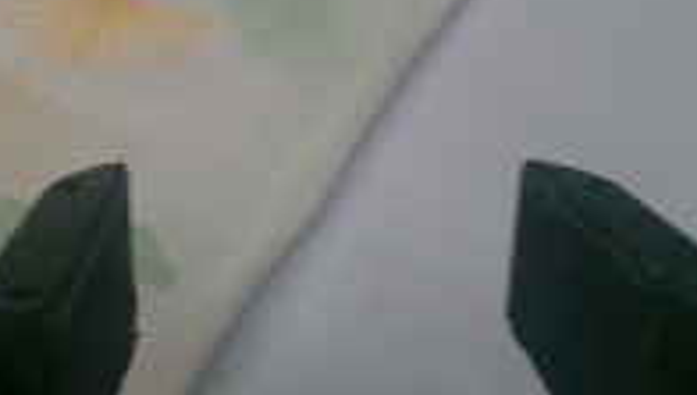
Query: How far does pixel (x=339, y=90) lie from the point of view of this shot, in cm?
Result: The camera is 20.6 centimetres from pixel (x=339, y=90).
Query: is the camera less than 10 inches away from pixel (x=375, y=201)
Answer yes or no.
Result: yes
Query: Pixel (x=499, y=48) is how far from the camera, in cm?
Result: 22.7 centimetres from the camera.
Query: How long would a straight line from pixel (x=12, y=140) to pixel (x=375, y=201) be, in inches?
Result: I'd say 3.5 inches.
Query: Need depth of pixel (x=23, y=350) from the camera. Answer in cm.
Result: Maybe 6.5 centimetres.
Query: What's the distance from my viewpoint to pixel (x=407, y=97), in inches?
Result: Depth: 8.2 inches.
